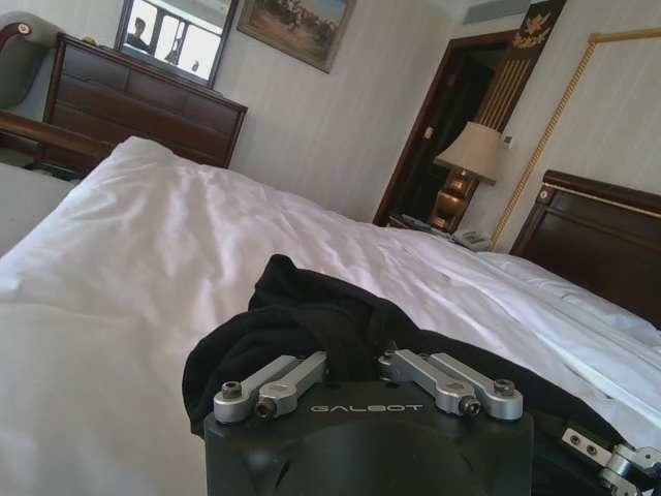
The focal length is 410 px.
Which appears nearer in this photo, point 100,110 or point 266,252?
point 266,252

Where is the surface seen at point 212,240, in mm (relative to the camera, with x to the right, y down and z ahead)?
(-220, -25, 749)

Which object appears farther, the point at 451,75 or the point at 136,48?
the point at 451,75

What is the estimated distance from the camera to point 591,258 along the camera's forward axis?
2048mm

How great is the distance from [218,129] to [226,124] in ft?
0.223

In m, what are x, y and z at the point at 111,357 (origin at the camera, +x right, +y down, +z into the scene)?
(-0.193, 0.090, 0.354)

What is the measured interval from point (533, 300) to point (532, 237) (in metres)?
1.308

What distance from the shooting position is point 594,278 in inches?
79.37

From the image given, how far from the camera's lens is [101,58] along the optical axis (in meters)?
2.467

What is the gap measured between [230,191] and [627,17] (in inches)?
94.89

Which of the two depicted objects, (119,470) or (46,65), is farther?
(46,65)

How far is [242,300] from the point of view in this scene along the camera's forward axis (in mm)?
581

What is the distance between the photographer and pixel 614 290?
1930 mm

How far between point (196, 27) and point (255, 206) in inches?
97.77

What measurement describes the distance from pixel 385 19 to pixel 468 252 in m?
2.631

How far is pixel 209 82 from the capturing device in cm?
309.7

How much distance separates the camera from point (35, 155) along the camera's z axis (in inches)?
106.91

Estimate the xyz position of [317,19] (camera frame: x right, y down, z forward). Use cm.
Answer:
(-11.6, -186.4, 321.9)

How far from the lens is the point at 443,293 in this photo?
1.081 metres

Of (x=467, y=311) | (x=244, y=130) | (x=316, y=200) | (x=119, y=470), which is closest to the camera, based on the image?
(x=119, y=470)

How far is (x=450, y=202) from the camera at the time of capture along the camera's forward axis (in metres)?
2.711

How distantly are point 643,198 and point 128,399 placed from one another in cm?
223.7

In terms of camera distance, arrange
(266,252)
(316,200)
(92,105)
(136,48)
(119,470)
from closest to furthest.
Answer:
(119,470), (266,252), (92,105), (136,48), (316,200)
